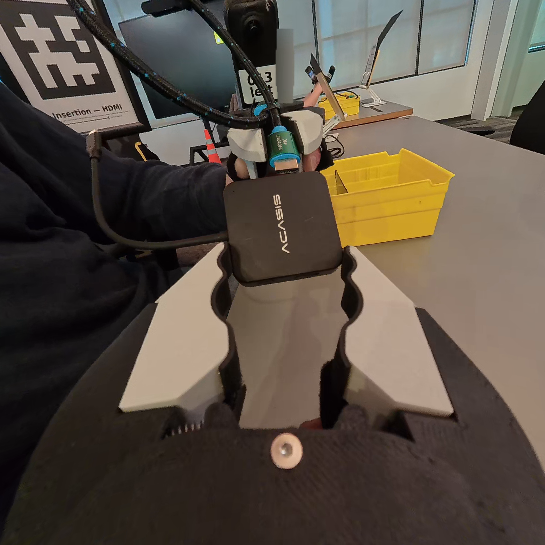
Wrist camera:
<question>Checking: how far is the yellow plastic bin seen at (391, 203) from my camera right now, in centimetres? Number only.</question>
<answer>39.2</answer>
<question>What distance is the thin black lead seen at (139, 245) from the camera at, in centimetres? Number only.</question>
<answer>16.1</answer>
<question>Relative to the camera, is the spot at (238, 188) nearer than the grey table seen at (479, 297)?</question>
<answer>Yep.</answer>
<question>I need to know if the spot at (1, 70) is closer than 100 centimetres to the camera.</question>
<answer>Yep.</answer>
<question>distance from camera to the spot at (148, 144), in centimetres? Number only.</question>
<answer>444.8</answer>
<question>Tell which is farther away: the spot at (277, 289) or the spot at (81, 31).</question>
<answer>spot at (81, 31)</answer>
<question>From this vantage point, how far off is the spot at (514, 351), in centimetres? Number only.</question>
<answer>24.2</answer>
